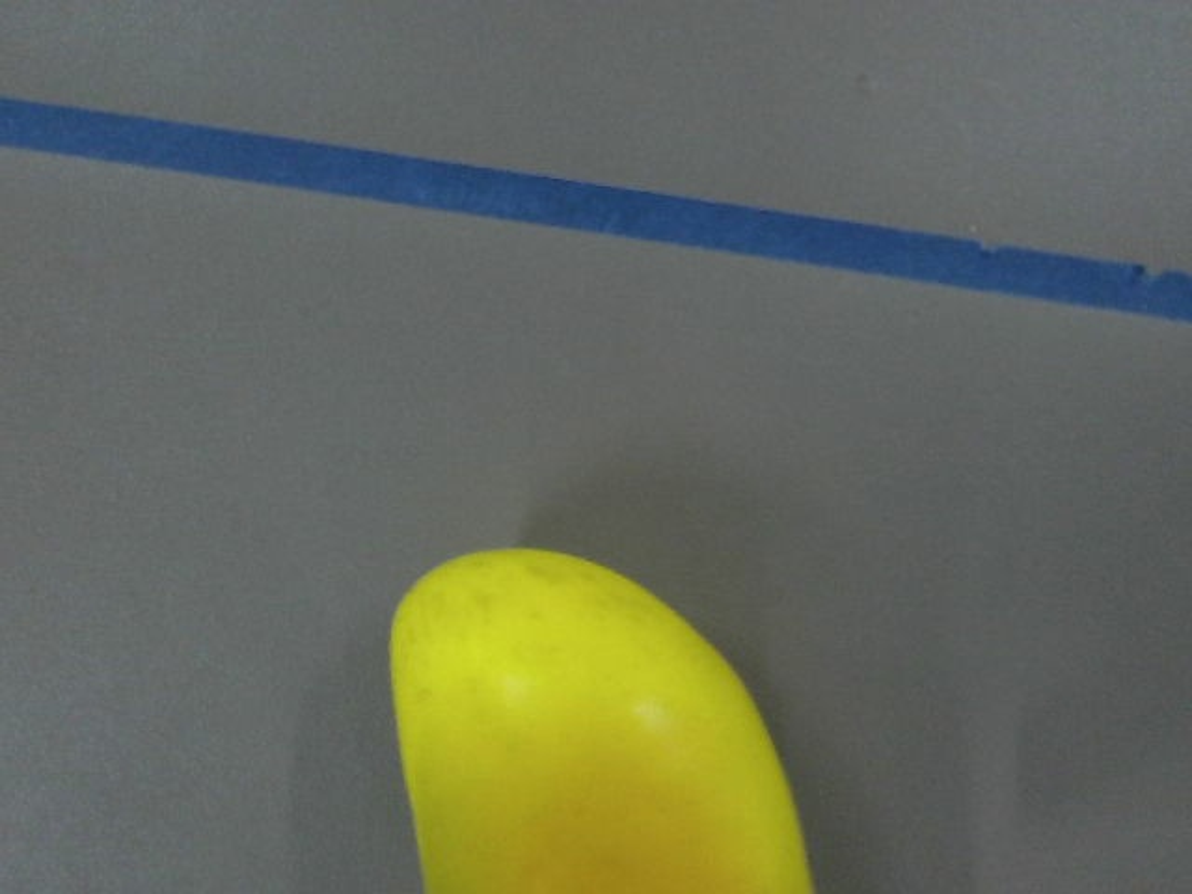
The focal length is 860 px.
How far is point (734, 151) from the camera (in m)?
0.172
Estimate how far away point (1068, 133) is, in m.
0.170
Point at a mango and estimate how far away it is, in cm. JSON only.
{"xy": [589, 749], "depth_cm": 13.6}
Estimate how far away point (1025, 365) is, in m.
0.171
